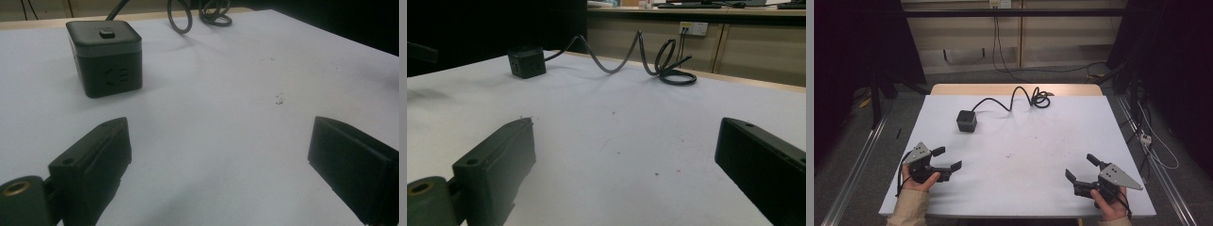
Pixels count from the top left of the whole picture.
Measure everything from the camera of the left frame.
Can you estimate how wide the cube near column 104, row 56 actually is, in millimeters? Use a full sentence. The cube near column 104, row 56 is approximately 60 mm in width.
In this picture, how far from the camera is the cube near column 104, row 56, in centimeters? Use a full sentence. Looking through the camera, the cube near column 104, row 56 is about 18.5 cm away.
